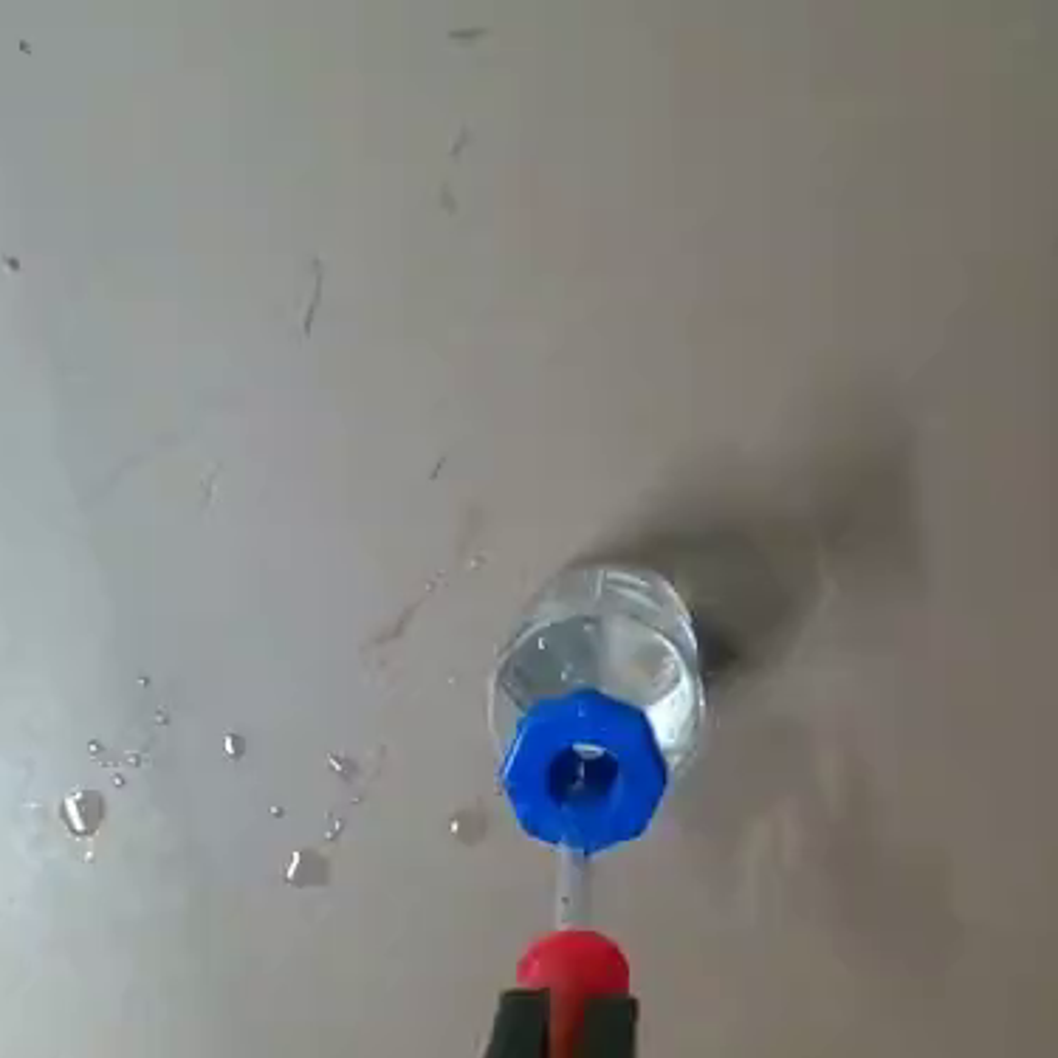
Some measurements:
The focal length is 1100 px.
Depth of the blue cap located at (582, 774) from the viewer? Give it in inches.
9.5 inches or so.

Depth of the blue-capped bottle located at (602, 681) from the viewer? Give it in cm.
25.2 centimeters or so.

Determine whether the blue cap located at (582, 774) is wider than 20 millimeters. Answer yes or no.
Yes.

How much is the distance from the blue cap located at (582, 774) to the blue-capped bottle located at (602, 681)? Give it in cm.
roughly 2.4 centimeters

